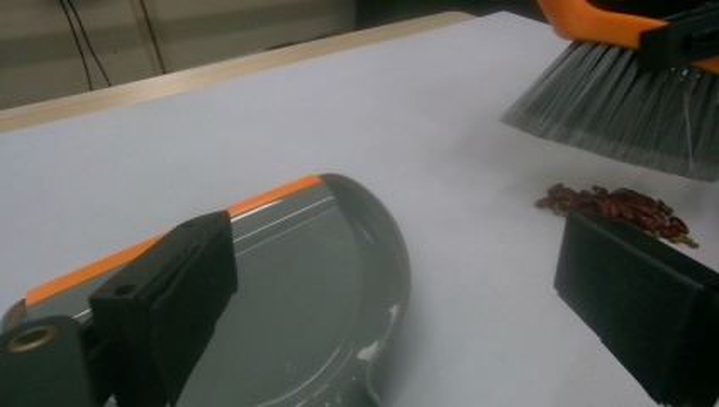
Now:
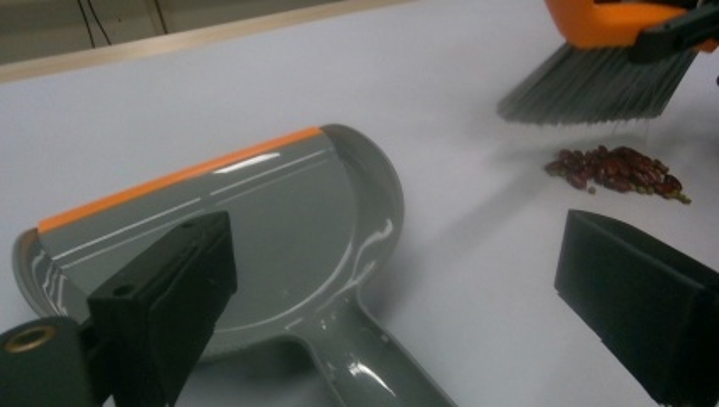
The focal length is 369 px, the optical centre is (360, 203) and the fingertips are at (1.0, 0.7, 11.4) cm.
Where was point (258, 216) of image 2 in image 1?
[262, 273]
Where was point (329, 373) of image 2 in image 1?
out of view
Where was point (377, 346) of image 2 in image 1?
out of view
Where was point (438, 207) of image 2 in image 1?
[442, 259]
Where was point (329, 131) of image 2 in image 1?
[328, 180]
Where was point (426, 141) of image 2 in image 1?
[425, 187]
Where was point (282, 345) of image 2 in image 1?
out of view
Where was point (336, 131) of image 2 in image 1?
[334, 180]
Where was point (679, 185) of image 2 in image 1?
[685, 228]
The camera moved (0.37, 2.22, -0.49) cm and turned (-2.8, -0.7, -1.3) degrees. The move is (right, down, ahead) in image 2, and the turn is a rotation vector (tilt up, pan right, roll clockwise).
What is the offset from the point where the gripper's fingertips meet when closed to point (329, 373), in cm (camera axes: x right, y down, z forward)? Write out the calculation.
In image 1: out of view, so can't triangulate
Estimated depth ≈ 15.2 cm
Right of the camera = (x - centre x) · depth / focal length = (329 - 360) · 15.2 / 369 = -1.3 cm
Down from the camera = (y - centre y) · depth / focal length = (373 - 203) · 15.2 / 369 = 7.0 cm
From the fingertips = (right, down, depth) - fingertips = (-1.3, 7.0, 15.2) - (1.0, 0.7, 11.4) = (-2.3, 6.3, 3.8) cm
Between the fingers? no
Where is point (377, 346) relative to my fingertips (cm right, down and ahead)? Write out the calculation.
In image 1: out of view, so can't triangulate
Estimated depth ≈ 16.0 cm
Right of the camera = (x - centre x) · depth / focal length = (377 - 360) · 16.0 / 369 = 0.7 cm
Down from the camera = (y - centre y) · depth / focal length = (346 - 203) · 16.0 / 369 = 6.2 cm
From the fingertips = (right, down, depth) - fingertips = (0.7, 6.2, 16.0) - (1.0, 0.7, 11.4) = (-0.3, 5.5, 4.6) cm
Between the fingers? no
